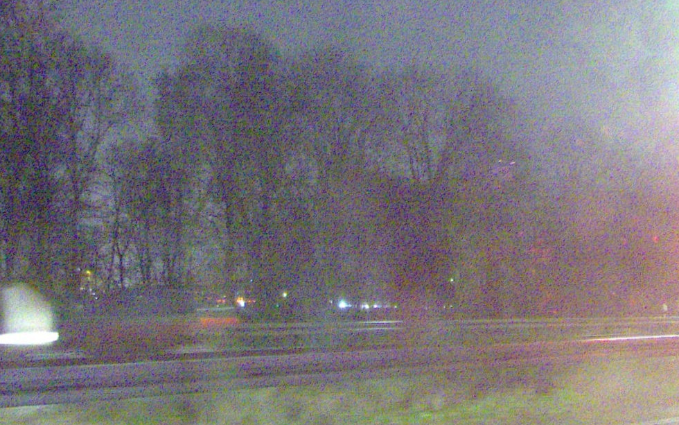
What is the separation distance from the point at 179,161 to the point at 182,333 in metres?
11.3

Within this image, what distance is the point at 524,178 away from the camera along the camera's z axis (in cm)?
2704

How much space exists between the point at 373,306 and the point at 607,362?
17543mm

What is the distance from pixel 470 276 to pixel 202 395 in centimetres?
2206

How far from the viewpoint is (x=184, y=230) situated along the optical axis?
24.4m

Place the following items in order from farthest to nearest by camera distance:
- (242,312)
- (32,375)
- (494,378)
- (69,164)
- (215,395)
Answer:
(69,164) → (242,312) → (494,378) → (215,395) → (32,375)

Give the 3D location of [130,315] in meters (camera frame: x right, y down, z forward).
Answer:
(-4.01, 1.87, 12.67)

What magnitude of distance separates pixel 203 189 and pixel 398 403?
18.5 metres

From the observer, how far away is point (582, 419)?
739cm

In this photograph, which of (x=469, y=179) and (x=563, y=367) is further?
(x=469, y=179)

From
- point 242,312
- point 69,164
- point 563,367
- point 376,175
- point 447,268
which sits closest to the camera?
point 563,367

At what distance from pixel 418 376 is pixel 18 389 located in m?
4.64

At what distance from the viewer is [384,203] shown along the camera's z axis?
3023 centimetres

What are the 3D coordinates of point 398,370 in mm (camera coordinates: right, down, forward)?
(672, 1765, 7919)

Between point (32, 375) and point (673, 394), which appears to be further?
point (673, 394)

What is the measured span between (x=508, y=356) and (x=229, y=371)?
157 inches

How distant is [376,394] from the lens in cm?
749

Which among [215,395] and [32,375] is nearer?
[32,375]

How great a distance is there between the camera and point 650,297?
35300 mm

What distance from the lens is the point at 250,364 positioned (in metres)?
6.61

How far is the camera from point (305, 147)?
3087cm

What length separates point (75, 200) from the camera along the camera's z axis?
27560 millimetres

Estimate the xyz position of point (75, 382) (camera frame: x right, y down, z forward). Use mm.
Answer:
(-2258, 1389, 5566)
